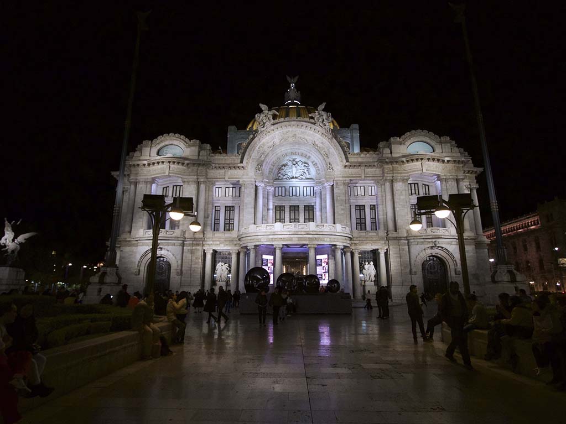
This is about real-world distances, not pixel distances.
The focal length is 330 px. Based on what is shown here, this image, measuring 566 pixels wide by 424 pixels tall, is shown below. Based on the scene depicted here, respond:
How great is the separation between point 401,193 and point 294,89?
29263mm

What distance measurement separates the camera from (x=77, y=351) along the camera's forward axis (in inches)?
250

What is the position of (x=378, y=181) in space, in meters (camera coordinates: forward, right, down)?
(39.29, 11.39, -3.70)

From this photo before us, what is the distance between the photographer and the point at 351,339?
38.6ft

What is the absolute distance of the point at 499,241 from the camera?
24030mm

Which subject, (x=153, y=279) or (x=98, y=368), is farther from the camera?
(x=153, y=279)

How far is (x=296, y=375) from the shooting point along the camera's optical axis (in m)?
6.99

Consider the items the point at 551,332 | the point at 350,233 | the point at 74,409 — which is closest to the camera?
the point at 74,409

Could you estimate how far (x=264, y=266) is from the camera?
35.4 meters

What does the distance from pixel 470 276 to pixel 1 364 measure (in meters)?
39.5

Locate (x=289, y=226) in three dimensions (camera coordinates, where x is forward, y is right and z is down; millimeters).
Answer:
(33313, 613, 1446)

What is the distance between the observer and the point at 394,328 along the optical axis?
15.2 m

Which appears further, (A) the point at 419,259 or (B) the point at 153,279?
(A) the point at 419,259

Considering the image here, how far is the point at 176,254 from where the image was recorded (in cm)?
3712

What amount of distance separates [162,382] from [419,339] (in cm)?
926

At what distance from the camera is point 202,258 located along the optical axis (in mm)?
37306

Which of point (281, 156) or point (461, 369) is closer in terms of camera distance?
point (461, 369)

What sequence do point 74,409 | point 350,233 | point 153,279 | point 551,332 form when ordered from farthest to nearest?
1. point 350,233
2. point 153,279
3. point 551,332
4. point 74,409

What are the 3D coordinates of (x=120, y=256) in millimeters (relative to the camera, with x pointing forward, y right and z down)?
(37454, -18408, 5019)

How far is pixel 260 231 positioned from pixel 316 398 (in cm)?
2779

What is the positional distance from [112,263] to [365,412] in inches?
1159

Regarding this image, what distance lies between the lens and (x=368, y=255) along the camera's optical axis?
38603 millimetres

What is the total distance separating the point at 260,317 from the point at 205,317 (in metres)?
6.74
